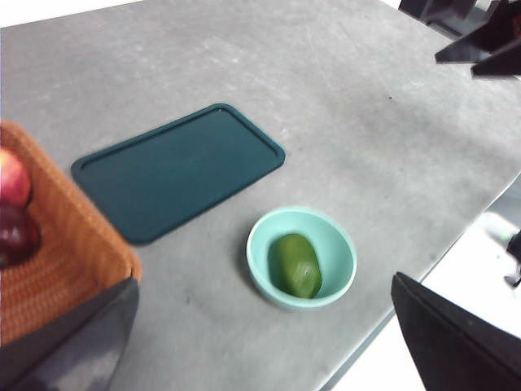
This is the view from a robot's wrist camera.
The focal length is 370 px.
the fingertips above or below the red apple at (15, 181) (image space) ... below
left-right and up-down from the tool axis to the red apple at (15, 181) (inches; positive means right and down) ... (-10.4, 2.0)
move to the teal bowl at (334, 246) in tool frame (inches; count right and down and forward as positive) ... (3.0, 5.3, 10.9)
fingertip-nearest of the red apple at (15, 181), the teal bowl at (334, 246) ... teal bowl
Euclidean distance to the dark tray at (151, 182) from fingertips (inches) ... 15.5
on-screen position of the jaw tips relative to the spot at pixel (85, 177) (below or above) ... below
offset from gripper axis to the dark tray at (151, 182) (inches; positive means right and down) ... (-6.0, 3.2)
